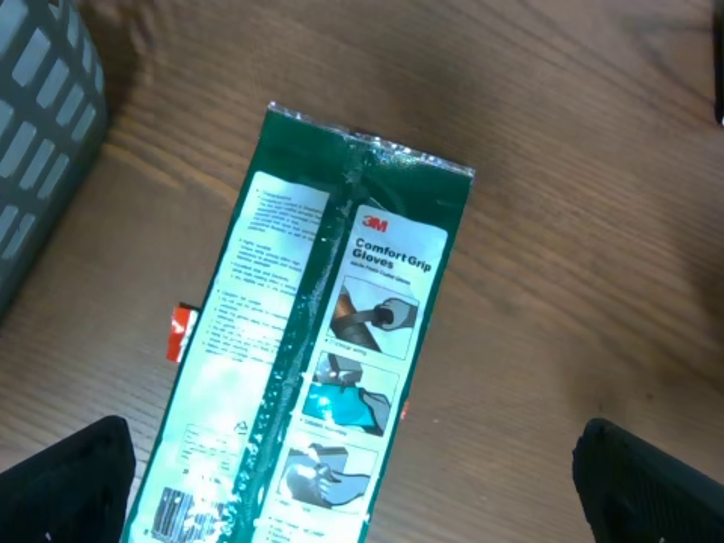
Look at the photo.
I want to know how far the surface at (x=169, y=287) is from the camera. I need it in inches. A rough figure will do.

I'd estimate 12 in.

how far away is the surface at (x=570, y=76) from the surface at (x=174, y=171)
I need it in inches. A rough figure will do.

Just about 12 in.

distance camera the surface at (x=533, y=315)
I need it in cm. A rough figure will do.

I'd estimate 34 cm.

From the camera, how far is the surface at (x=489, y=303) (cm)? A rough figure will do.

34 cm, roughly.

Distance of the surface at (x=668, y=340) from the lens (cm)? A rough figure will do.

35 cm, roughly.

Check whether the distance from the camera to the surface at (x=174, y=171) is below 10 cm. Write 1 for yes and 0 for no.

0

